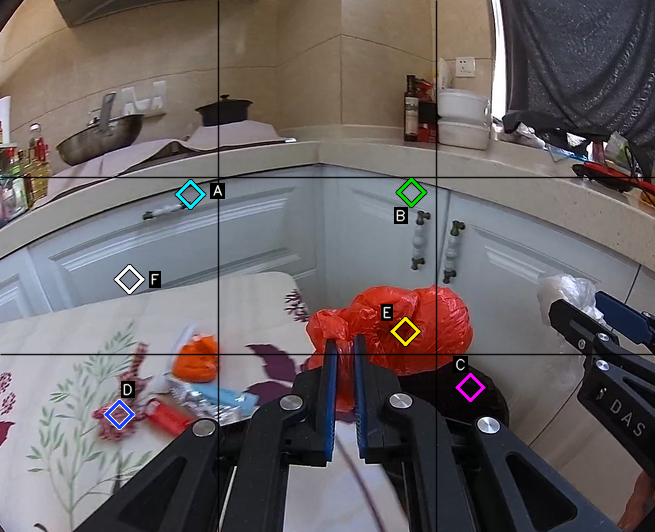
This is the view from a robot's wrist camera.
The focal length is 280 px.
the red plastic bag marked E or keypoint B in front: red plastic bag marked E
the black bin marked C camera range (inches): 17
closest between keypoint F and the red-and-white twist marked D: red-and-white twist marked D
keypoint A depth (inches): 23
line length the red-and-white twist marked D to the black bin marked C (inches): 21
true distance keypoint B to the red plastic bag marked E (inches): 18
